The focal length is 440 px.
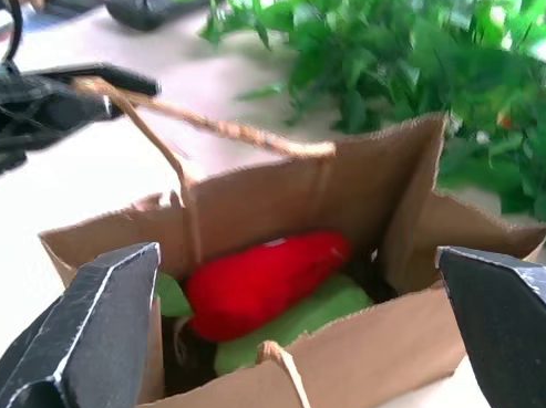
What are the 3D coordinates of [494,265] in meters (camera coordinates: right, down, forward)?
(0.042, 0.012, 0.082)

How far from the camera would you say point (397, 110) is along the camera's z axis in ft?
1.525

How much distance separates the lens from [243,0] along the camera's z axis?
604 millimetres

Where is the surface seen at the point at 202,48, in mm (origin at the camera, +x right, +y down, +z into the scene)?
(-101, -222, 621)

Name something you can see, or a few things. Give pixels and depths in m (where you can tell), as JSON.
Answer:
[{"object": "paper bag", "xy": [359, 353], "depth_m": 0.193}, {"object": "far-side twine handle", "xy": [216, 127]}, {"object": "light green toy", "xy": [298, 320], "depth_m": 0.263}]

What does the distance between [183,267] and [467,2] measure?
399mm

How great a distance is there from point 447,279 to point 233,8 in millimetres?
591

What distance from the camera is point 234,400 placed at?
0.570 feet

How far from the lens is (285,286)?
0.849ft

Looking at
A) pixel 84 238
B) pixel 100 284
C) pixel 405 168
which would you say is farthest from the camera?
pixel 405 168

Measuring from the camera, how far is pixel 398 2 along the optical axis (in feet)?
1.514

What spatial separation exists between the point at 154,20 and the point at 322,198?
1.677 ft

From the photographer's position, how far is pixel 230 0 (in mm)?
601

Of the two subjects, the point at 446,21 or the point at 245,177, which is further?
the point at 446,21

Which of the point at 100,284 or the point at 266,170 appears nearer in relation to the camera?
the point at 100,284

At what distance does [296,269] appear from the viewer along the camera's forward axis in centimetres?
26.2

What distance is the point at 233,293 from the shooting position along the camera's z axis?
244mm

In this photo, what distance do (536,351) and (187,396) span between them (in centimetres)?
12.5
